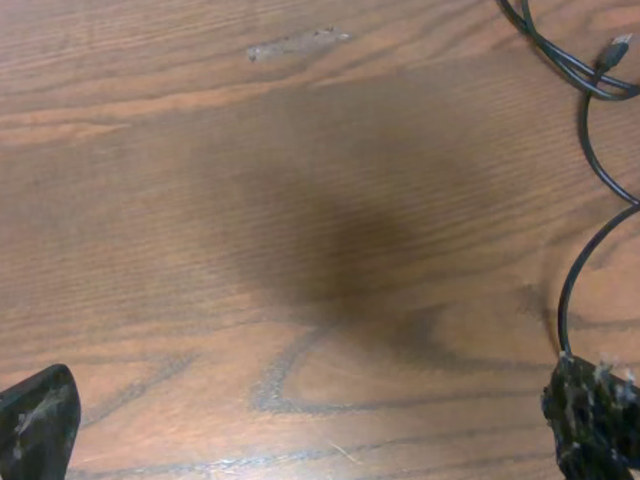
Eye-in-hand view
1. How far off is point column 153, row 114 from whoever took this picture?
That's 35.1 centimetres.
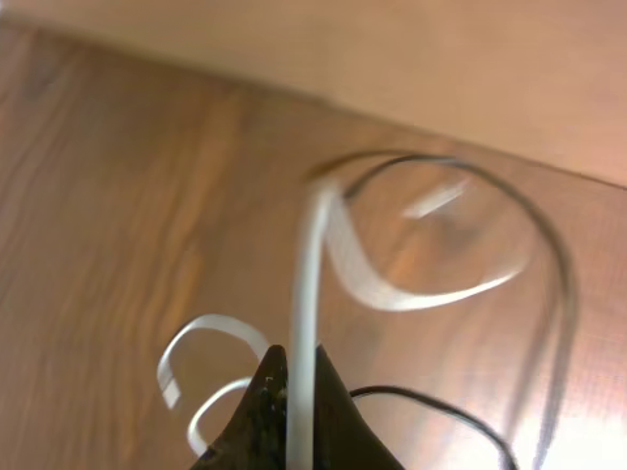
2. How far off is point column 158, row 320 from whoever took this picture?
That's 40.1 centimetres.
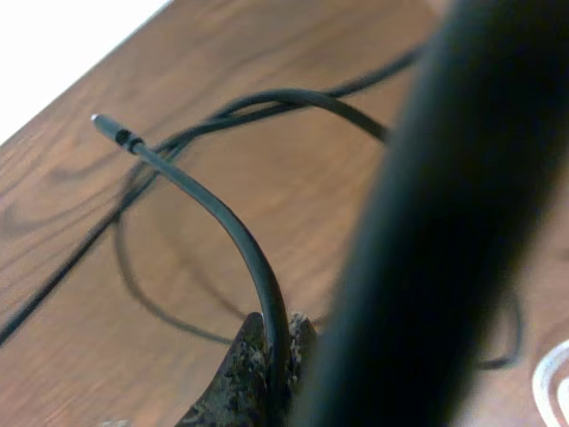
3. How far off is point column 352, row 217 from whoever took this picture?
That's 34.6 centimetres.
